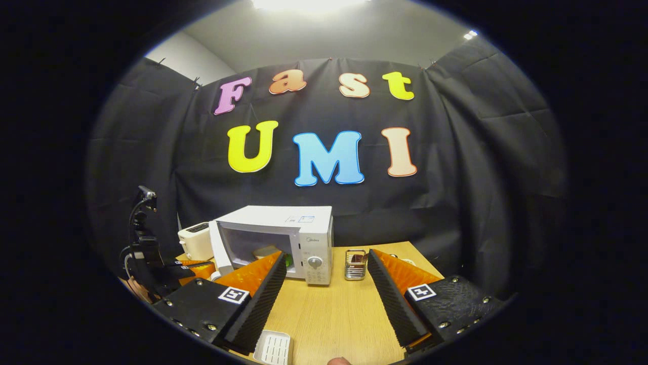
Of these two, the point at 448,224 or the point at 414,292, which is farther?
the point at 448,224

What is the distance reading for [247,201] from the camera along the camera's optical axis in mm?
802

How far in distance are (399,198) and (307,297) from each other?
0.664 meters

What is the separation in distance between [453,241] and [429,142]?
667mm

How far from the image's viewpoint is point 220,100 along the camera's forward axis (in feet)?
2.601

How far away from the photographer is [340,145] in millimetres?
796

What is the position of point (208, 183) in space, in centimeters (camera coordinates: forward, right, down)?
(79.4, -70.5, -2.1)

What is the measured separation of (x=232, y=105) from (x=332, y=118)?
0.655 m

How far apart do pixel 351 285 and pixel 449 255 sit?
70.3 centimetres

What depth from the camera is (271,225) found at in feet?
1.471

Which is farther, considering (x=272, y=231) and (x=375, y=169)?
(x=375, y=169)

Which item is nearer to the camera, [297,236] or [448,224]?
[297,236]

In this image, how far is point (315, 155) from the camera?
79.9 cm

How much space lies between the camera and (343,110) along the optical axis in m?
0.796

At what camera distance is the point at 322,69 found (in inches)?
31.53

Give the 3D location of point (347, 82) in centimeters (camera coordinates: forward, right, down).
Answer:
(79.5, 12.6, -71.6)

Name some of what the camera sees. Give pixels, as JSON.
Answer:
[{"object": "small metal wire holder", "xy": [356, 264]}, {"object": "small white slotted tray", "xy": [273, 349]}, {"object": "food", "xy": [266, 252]}]

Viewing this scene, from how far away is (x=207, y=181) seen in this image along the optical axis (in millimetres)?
793
